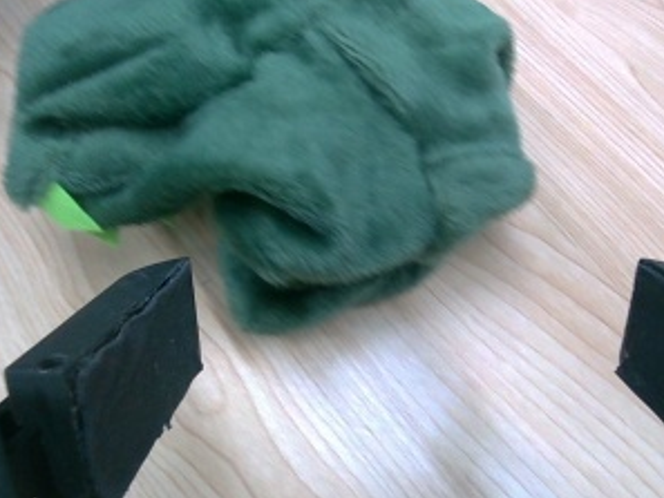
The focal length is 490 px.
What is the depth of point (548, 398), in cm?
15.4
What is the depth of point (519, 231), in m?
0.181
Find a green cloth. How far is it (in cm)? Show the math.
Pixel: (293, 101)
Edge pixels: (10, 156), (522, 156)
Size in the image = 522 − 10 = 512 px
Actual size ≈ 14.0 cm
Distance from the camera = focal length × actual size / size in the image = 490 × 14.0 / 512 = 13.4 cm
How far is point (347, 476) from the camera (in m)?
0.139
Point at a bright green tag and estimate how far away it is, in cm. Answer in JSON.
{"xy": [57, 204], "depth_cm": 12.8}
